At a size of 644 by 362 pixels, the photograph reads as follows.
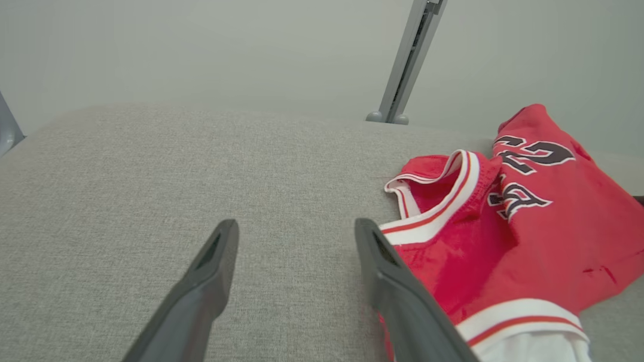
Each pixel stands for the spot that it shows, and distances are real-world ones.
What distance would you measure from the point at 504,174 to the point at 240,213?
0.730 ft

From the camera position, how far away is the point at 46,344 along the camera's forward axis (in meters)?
0.141

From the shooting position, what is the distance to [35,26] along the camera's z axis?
57.4 cm

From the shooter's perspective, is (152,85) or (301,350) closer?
(301,350)

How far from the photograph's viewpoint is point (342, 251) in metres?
0.222

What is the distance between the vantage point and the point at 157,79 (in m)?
0.672

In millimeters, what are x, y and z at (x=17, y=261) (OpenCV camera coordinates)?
(-208, 54, 176)

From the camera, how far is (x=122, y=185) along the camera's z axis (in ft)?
0.809

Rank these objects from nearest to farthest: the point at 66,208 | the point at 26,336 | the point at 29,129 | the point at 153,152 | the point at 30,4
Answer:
the point at 26,336 → the point at 66,208 → the point at 153,152 → the point at 30,4 → the point at 29,129

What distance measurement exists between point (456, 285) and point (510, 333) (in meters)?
0.042

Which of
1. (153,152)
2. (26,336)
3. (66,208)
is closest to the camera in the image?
(26,336)

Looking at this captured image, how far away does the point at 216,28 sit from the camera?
2.048ft

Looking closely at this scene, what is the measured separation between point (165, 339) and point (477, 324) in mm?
162

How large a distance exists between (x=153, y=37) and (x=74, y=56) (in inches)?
7.53

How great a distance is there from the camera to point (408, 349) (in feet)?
0.208

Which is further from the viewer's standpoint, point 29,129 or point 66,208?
point 29,129

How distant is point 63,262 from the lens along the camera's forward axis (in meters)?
0.180

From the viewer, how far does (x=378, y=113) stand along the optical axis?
30.46 inches

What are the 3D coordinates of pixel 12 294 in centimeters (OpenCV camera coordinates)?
(-19.4, 7.1, 15.8)

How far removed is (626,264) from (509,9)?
2.002ft

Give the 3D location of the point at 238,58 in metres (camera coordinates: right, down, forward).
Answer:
(-0.188, -0.274, 0.666)

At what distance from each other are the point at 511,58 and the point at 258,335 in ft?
2.698
